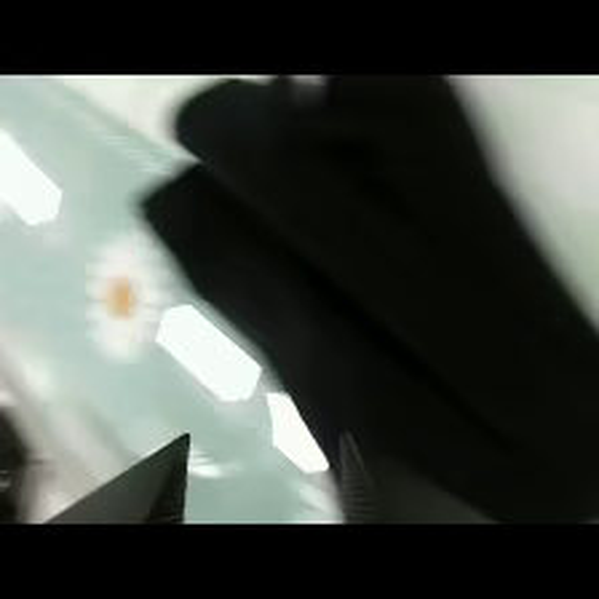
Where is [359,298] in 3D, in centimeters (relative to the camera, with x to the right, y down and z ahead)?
(5.4, -1.9, 33.1)

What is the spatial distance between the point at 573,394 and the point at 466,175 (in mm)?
114

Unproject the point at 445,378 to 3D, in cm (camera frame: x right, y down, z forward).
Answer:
(9.4, 2.3, 31.2)

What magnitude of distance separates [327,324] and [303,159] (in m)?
0.094

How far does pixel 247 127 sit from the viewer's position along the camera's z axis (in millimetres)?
364

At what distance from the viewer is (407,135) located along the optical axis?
0.309 m

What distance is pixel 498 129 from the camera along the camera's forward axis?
286 mm

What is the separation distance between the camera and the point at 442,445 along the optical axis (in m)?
0.315

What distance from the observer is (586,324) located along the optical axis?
0.893 ft

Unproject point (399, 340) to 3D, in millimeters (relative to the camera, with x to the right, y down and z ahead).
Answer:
(73, 4, 322)

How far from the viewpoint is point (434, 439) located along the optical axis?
1.041 ft

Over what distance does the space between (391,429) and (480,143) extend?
0.497 ft

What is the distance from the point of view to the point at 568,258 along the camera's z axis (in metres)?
0.274

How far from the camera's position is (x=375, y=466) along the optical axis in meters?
0.165

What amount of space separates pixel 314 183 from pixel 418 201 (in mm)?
61

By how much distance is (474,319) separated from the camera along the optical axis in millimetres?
302

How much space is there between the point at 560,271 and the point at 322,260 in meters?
0.120

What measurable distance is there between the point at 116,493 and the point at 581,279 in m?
0.225
